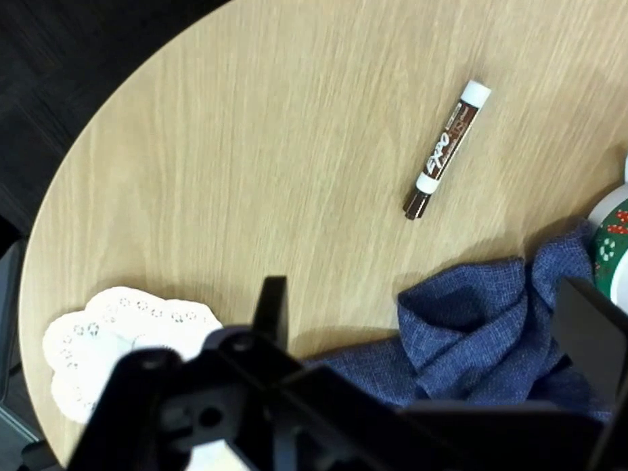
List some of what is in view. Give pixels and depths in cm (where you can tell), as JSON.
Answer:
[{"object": "marker", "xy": [445, 148], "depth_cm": 38.1}, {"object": "white doily", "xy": [113, 352]}]

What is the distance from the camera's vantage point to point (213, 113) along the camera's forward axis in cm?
40.0

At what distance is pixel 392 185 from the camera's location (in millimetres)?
417

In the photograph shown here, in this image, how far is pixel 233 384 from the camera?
0.359 feet

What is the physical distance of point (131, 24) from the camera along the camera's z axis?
1.083m

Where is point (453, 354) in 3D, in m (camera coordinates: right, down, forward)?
(0.123, 0.105, 0.434)

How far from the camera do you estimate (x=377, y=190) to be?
420 millimetres

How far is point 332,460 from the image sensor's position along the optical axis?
8.3cm

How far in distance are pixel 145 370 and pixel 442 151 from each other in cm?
32.4

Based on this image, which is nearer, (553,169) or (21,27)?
(553,169)

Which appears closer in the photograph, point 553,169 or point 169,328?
point 553,169

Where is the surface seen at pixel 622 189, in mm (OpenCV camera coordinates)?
(241, -36, 384)

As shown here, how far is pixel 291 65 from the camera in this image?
38.0 cm

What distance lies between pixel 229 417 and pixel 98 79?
1.188 m

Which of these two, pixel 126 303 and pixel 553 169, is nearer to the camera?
pixel 553 169

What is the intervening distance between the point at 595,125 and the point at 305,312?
0.966 ft

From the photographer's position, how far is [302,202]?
0.428 m

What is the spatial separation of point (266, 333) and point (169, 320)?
1.257 feet
